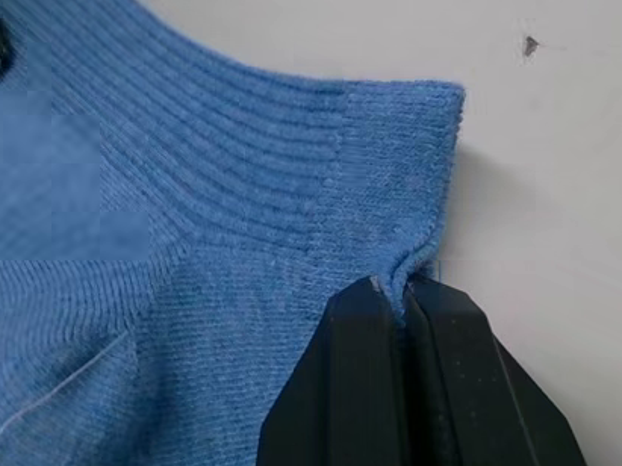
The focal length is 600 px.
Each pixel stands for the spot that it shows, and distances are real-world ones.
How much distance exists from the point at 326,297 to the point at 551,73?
6.9 centimetres

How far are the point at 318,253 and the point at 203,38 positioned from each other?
67 millimetres

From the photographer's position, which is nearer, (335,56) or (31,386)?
(31,386)

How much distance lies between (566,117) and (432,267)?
4.5 centimetres

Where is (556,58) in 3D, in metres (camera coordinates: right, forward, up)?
(0.053, 0.125, 0.038)

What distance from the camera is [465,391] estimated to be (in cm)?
6.4

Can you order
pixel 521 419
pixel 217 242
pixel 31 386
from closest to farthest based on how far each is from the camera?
1. pixel 521 419
2. pixel 31 386
3. pixel 217 242

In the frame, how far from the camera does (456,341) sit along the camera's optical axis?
7.1 cm

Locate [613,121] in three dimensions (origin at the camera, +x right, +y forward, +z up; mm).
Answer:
(61, 115, 22)

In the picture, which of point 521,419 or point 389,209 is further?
point 389,209

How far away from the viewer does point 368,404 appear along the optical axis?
6.2 centimetres

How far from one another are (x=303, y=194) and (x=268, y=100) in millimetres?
23

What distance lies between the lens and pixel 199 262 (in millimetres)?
110

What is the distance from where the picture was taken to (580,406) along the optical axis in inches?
3.54

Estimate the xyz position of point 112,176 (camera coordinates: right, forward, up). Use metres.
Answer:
(-0.042, 0.127, 0.012)

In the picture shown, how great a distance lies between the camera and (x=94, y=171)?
0.128 m

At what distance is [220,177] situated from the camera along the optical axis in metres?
0.118

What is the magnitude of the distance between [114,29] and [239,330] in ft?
0.285

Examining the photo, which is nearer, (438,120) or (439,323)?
(439,323)

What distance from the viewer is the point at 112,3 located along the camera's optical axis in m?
0.148

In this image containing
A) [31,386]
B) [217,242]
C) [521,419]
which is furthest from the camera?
[217,242]

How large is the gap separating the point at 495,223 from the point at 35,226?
3.52 inches

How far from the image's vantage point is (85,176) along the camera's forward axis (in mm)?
128
